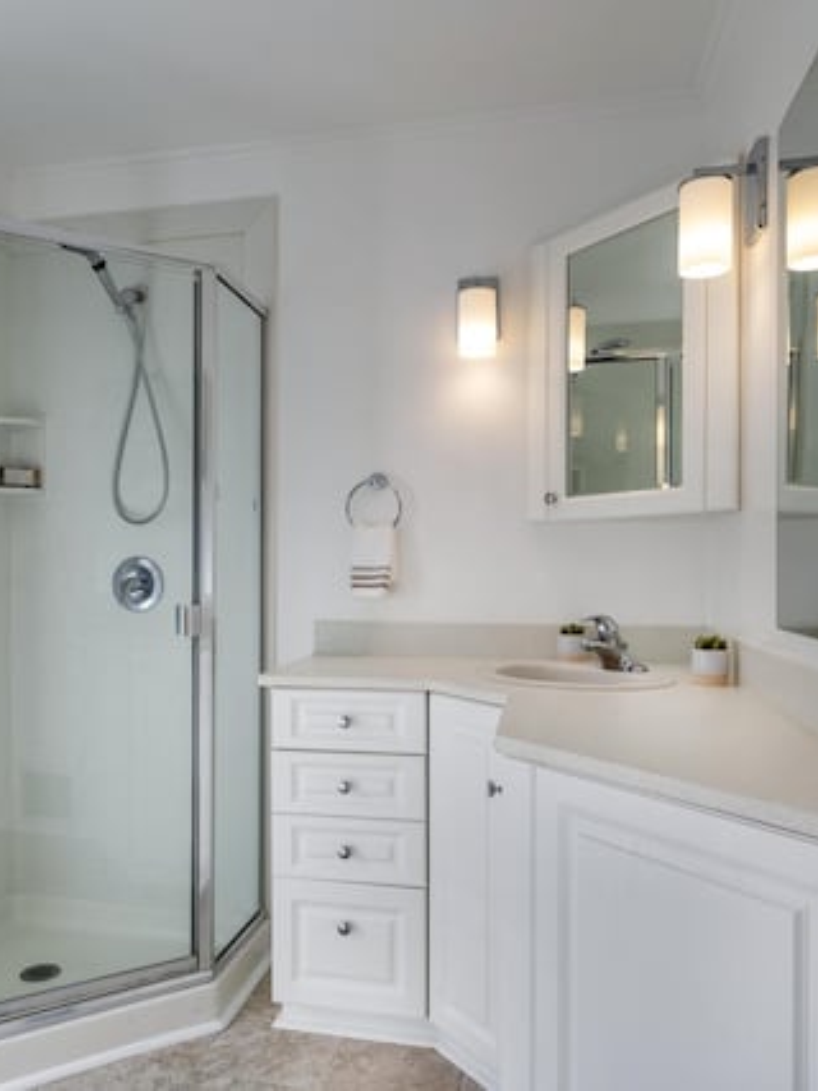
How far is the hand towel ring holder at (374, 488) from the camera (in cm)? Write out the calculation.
Edges: (343, 503), (403, 503)
True size ≈ 18.8 cm
Size in pixels = 403 - 343 = 60 px
Focal length ≈ 800 px
Depth = focal length · true size / size in pixels = 800 · 18.8 / 60 = 250.7 cm
